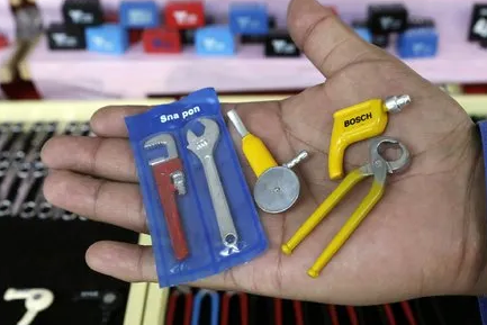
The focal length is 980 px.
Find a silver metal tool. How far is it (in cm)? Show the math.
Position in the image: (214, 180)
Opposite edges: (199, 118), (232, 252)
Span in pixels = sqrt((232 - 199)**2 + (252 - 118)**2) = 138 px
Real span ~ 6.4 cm
Depth = focal length * real span / span in pixels = 980 * 6.4 / 138 = 45.4 cm
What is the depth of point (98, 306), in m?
0.46
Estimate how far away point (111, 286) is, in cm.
46.3
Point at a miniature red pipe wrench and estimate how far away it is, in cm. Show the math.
Position in the image: (170, 189)
Opposite edges: (161, 133), (180, 259)
Span in pixels = sqrt((180 - 161)**2 + (259 - 133)**2) = 127 px
Real span ~ 5.8 cm
Depth = focal length * real span / span in pixels = 980 * 5.8 / 127 = 44.8 cm
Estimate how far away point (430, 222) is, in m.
0.41
